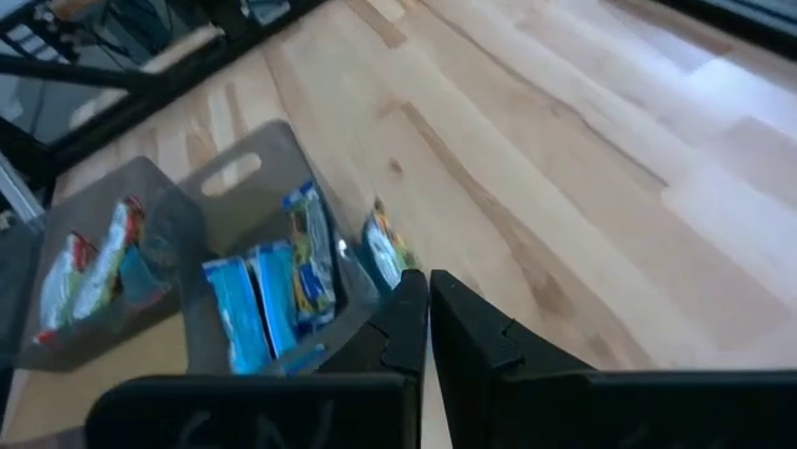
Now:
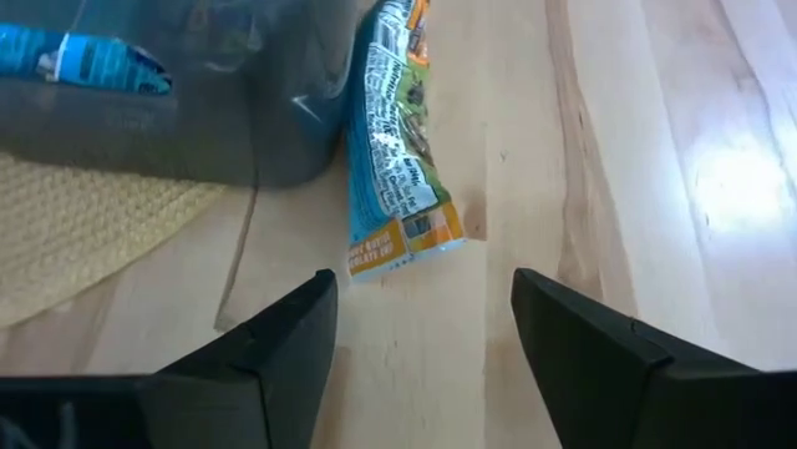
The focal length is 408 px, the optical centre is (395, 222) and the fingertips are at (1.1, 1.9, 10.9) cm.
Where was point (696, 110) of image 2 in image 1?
[543, 146]
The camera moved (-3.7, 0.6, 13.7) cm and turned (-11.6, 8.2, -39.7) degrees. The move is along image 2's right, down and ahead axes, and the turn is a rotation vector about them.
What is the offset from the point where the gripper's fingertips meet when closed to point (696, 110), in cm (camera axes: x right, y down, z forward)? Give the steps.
Match in image 1: (543, 146)
Lens distortion: small
Without the rotation = (543, 146) rotated by (11.6, -8.2, 39.7) degrees = (529, 163)
Parallax in x = 529 - 696 = -167 px
Pixels from centre = 529 - 395 = 134 px
Depth = (focal length * move right - pixels from centre * move ahead) / parallax = (408 * (-3.7) - 134 * 13.7) / (-167) = (-1509.6 - 1835.8) / (-167) = -3345.4 / (-167) = 20.0 cm
Right of the camera: about 15.0 cm
Down from the camera: about -5.6 cm
From the fingertips = (right, down, depth) - fingertips = (15.0, -5.6, 20.0) - (1.1, 1.9, 10.9) = (13.9, -7.5, 9.1) cm
Between the fingers? no
